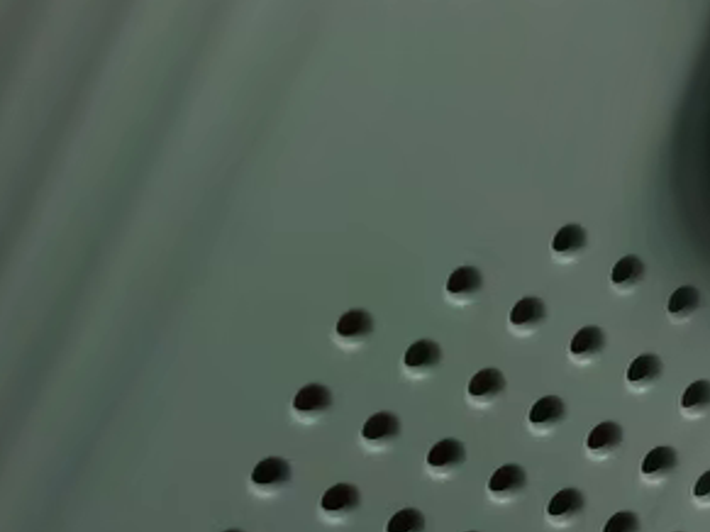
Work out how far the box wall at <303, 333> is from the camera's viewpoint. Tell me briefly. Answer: Measured from the camera, the box wall at <303, 333> is 17.0 centimeters away.
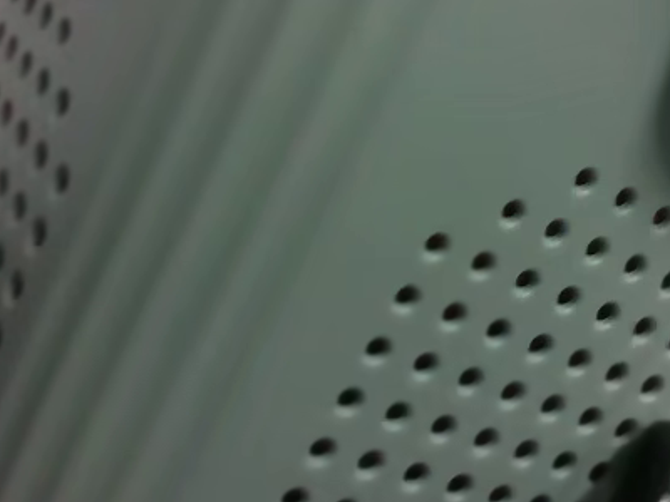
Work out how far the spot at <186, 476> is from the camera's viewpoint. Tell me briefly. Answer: Measured from the camera, the spot at <186, 476> is 17.2 centimeters away.
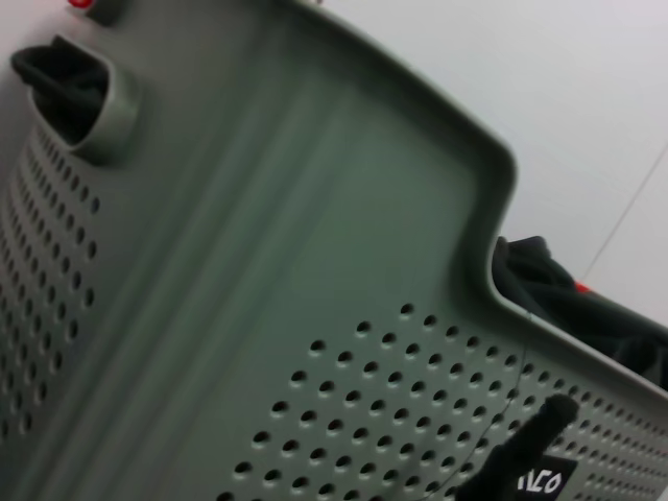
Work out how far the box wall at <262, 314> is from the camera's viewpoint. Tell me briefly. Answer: Measured from the camera, the box wall at <262, 314> is 16.5 centimeters away.
